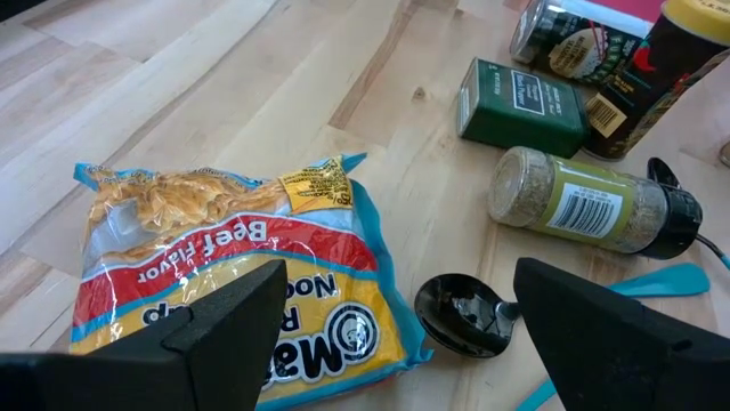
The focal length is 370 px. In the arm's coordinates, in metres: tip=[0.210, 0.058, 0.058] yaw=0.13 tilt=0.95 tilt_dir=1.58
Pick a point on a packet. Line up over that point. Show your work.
Packet: at (186, 228)
Where the gripper would land: (375, 320)
Gap right in the picture ≈ -0.078 m
Gap up in the picture ≈ 0.029 m
Picture right, in the arm's axes = (cos(yaw), sin(yaw)) = (cos(0.13), sin(0.13)) = (0.992, 0.130)
Picture up, in the arm's axes = (-sin(yaw), cos(yaw)) = (-0.130, 0.992)
Move = gap right * picture right + gap up * picture up = -0.078 * (0.992, 0.130) + 0.029 * (-0.130, 0.992) = (-0.081, 0.019) m
Goal = tip + move = (0.210, 0.058) + (-0.081, 0.019) = (0.129, 0.077) m
Distance to move = sqrt((-0.081)^2 + 0.019^2) = 0.083 m
Lined up to begin with (within 0.02 m)? 0.083 >= 0.02, so no
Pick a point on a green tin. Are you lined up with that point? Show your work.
Green tin: at (520, 109)
Where the gripper would land: (375, 320)
Gap right in the picture ≈ 0.100 m
Gap up in the picture ≈ 0.145 m
Picture right, in the arm's axes = (cos(yaw), sin(yaw)) = (cos(0.13), sin(0.13)) = (0.992, 0.130)
Picture up, in the arm's axes = (-sin(yaw), cos(yaw)) = (-0.130, 0.992)
Move = gap right * picture right + gap up * picture up = 0.100 * (0.992, 0.130) + 0.145 * (-0.130, 0.992) = (0.080, 0.157) m
Goal = tip + move = (0.210, 0.058) + (0.080, 0.157) = (0.290, 0.215) m
Distance to move = sqrt(0.080^2 + 0.157^2) = 0.176 m
Lined up (within 0.02 m)? 0.176 >= 0.02, so no
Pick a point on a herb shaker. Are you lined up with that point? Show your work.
Herb shaker: at (561, 198)
Where the gripper would land: (375, 320)
Gap right in the picture ≈ 0.100 m
Gap up in the picture ≈ 0.068 m
Picture right, in the arm's axes = (cos(yaw), sin(yaw)) = (cos(0.13), sin(0.13)) = (0.992, 0.130)
Picture up, in the arm's axes = (-sin(yaw), cos(yaw)) = (-0.130, 0.992)
Move = gap right * picture right + gap up * picture up = 0.100 * (0.992, 0.130) + 0.068 * (-0.130, 0.992) = (0.090, 0.080) m
Goal = tip + move = (0.210, 0.058) + (0.090, 0.080) = (0.300, 0.138) m
Distance to move = sqrt(0.090^2 + 0.080^2) = 0.120 m
Lined up (within 0.02 m)? 0.120 >= 0.02, so no
